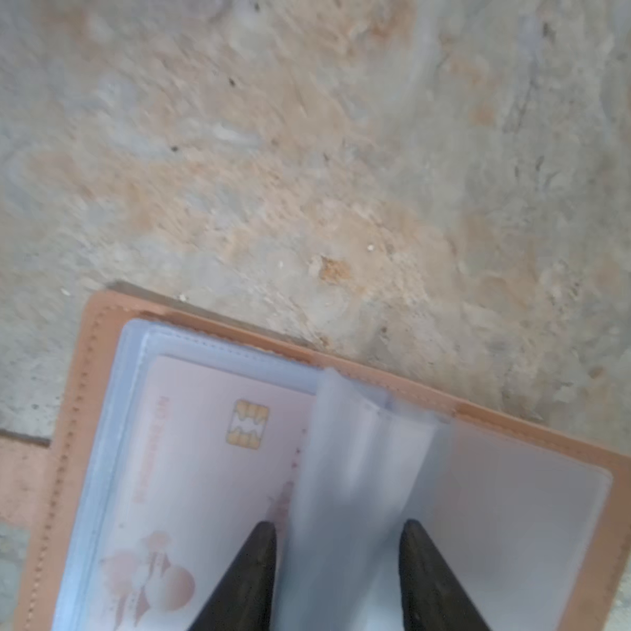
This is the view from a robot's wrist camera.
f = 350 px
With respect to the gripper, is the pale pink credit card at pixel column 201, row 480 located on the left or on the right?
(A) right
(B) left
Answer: B
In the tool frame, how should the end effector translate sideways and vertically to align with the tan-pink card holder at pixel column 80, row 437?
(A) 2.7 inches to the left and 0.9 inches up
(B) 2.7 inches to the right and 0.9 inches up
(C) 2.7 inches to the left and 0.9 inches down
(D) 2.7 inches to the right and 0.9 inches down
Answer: A
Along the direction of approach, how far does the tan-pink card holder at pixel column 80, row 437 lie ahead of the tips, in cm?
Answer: 1.1 centimeters.
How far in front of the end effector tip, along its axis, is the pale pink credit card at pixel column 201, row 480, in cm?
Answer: 1.1 centimeters.
